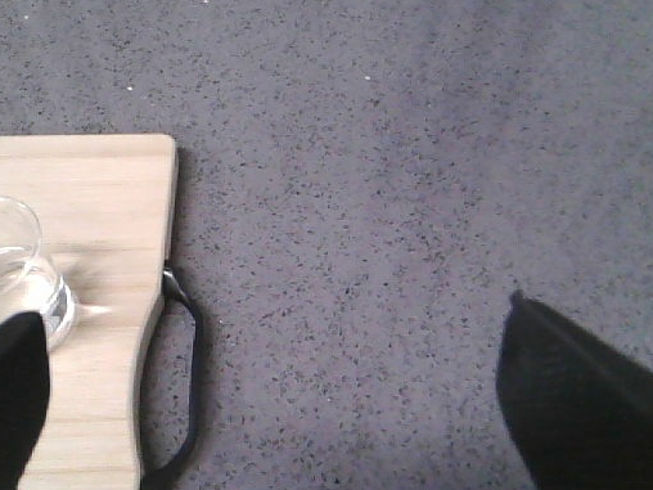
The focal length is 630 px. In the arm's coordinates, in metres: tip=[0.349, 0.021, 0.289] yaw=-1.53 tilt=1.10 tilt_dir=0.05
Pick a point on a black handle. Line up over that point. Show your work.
Black handle: pixel (157, 481)
Where the gripper would land: below the image
Error right in the image ≈ -0.053 m
Error up in the image ≈ 0.024 m
Image right, in the arm's axes = (cos(yaw), sin(yaw)) = (cos(-1.53), sin(-1.53)) = (0.041, -0.999)
Image up, in the arm's axes = (-sin(yaw), cos(yaw)) = (0.999, 0.041)
Move = error right * image right + error up * image up = -0.053 * (0.041, -0.999) + 0.024 * (0.999, 0.041) = (0.022, 0.054) m
Goal = tip + move = (0.349, 0.021) + (0.022, 0.054) = (0.371, 0.075) m
Length of the move = sqrt(0.022^2 + 0.054^2) = 0.058 m
Lined up already (within 0.02 m)? 0.058 >= 0.02, so no
